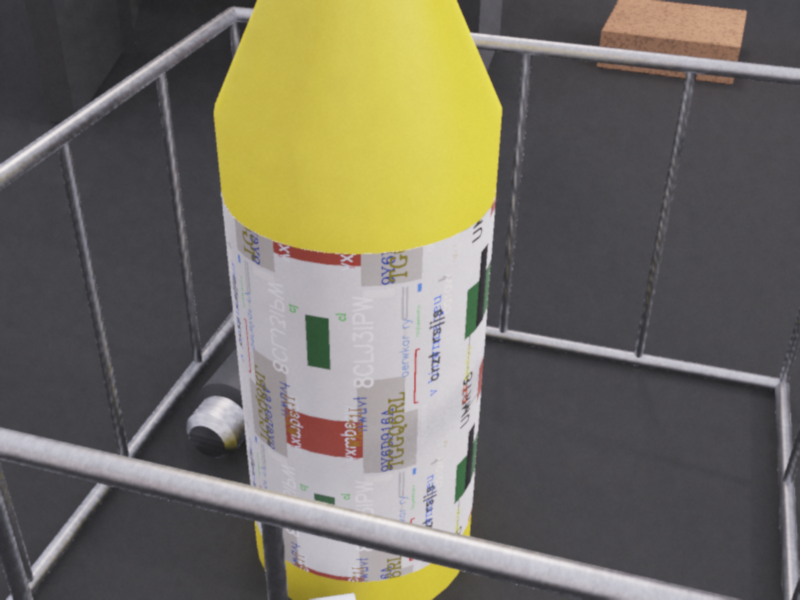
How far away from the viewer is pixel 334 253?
0.641 ft

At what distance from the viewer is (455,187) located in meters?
0.20

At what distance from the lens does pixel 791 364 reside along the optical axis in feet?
1.09

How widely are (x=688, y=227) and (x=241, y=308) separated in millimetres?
274

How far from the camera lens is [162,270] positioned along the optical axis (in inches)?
15.79

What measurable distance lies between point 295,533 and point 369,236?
9.2 centimetres

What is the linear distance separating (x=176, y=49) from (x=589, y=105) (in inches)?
12.51

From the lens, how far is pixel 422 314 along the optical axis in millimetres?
208

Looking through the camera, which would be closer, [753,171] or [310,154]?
[310,154]

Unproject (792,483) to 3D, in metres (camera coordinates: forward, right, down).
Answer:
(0.296, 0.119, 0.056)

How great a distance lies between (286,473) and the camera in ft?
0.78

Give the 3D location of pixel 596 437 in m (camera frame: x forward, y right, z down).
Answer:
(0.320, 0.065, 0.045)

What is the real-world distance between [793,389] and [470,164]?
0.20m

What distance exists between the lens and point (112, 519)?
11.30 inches

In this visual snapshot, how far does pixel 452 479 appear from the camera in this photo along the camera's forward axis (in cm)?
24.5

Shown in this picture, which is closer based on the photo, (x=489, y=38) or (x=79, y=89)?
(x=489, y=38)

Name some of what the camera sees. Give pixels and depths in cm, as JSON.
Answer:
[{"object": "box", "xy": [674, 33], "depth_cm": 58.4}]

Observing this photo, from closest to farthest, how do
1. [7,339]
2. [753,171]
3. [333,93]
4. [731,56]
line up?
[333,93]
[7,339]
[753,171]
[731,56]
